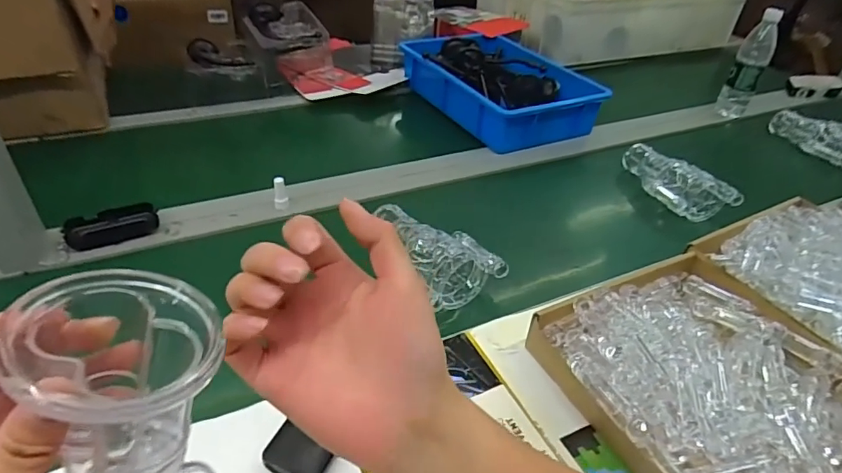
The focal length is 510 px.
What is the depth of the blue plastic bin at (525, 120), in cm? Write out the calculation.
Edges: (401, 43), (587, 134)
Physical size ≈ 45.1 cm
Size in pixels = √((587 - 401)² + (134 - 43)²) = 207 px
Distance from the camera = focal length × physical size / size in pixels = 510 × 45.1 / 207 = 111.1 cm
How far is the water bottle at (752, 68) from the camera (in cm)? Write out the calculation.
Edges: (778, 7), (723, 116)
Physical size ≈ 28.0 cm
Size in pixels = √((778 - 723)² + (116 - 7)²) = 122 px
Distance from the camera = focal length × physical size / size in pixels = 510 × 28.0 / 122 = 117.0 cm
